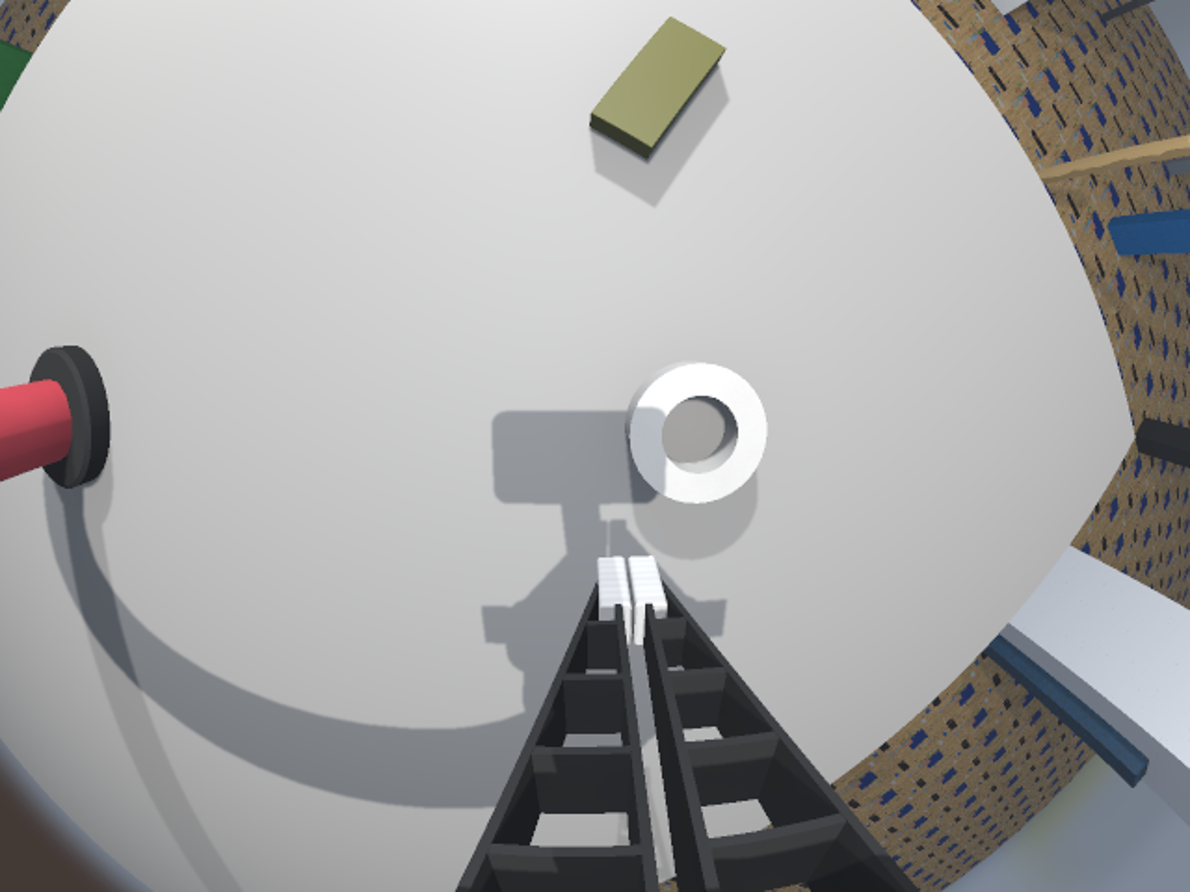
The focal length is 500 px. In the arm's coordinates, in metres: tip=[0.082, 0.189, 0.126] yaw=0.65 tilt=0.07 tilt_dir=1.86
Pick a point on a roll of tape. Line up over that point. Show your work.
Roll of tape: pixel (733, 443)
Spot straight below the gripper: (605, 483)
Offset right in the image ~ 0.053 m
Offset up in the image ~ 0.021 m
Image right, in the arm's axes = (cos(yaw), sin(yaw)) = (cos(0.65), sin(0.65)) = (0.796, 0.605)
Image up, in the arm's axes = (-sin(yaw), cos(yaw)) = (-0.605, 0.796)
Move = offset right * image right + offset up * image up = 0.053 * (0.796, 0.605) + 0.021 * (-0.605, 0.796) = (0.029, 0.049) m
New position = tip + move = (0.082, 0.189) + (0.029, 0.049) = (0.111, 0.238) m
Length of the move = sqrt(0.029**2 + 0.049**2) = 0.057 m
Already lined up (within 0.02 m)? 0.057 >= 0.02, so no
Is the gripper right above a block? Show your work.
Block: pixel (657, 86)
Spot straight below the gripper: (605, 483)
Offset right in the image ~ 0.022 m
Offset up in the image ~ 0.173 m
Image right, in the arm's axes = (cos(yaw), sin(yaw)) = (cos(0.65), sin(0.65)) = (0.796, 0.605)
Image up, in the arm's axes = (-sin(yaw), cos(yaw)) = (-0.605, 0.796)
Move = offset right * image right + offset up * image up = 0.022 * (0.796, 0.605) + 0.173 * (-0.605, 0.796) = (-0.087, 0.151) m
New position = tip + move = (0.082, 0.189) + (-0.087, 0.151) = (-0.005, 0.340) m
Length of the move = sqrt((-0.087)**2 + 0.151**2) = 0.174 m
Lined up (within 0.02 m)? 0.174 >= 0.02, so no
